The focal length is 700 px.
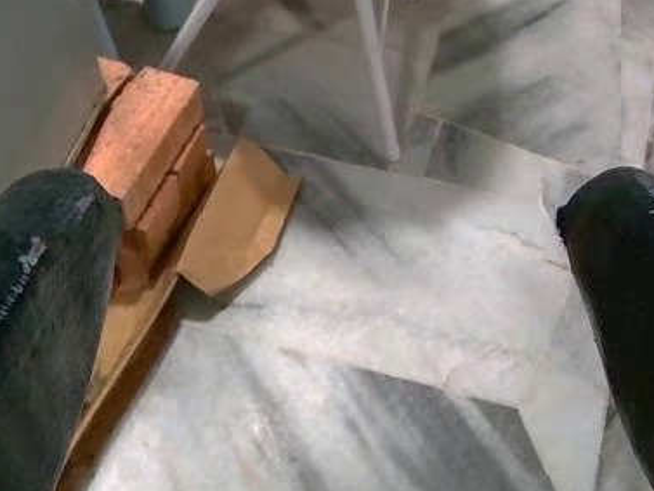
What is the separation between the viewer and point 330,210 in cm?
102.9

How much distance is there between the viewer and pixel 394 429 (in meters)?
0.87

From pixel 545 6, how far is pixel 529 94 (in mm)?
251

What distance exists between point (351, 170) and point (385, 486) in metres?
0.45

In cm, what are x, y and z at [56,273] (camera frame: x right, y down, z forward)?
(-2.9, 0.3, 7.6)

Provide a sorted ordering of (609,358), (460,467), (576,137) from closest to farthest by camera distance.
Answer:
(609,358) < (460,467) < (576,137)

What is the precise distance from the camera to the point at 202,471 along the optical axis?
831 millimetres

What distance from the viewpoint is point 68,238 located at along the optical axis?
3.17 inches

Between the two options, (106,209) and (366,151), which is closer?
(106,209)

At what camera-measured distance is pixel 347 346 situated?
91.8 cm

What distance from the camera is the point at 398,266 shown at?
982 millimetres

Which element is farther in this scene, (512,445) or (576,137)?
(576,137)

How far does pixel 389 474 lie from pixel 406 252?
0.30 metres

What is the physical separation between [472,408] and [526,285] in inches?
7.57

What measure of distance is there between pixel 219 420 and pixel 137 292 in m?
0.20

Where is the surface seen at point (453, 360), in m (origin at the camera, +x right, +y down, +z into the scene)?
(0.158, 0.142, 0.915)

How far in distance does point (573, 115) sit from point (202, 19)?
0.63 meters

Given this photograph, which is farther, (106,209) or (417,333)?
(417,333)

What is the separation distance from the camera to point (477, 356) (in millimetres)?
920

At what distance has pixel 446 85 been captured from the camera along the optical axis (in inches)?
46.48

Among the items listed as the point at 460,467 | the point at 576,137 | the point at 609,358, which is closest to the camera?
the point at 609,358

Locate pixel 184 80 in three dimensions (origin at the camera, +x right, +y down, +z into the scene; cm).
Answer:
(-18.6, -21.5, 89.6)

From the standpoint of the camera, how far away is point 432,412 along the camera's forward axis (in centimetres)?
88.1
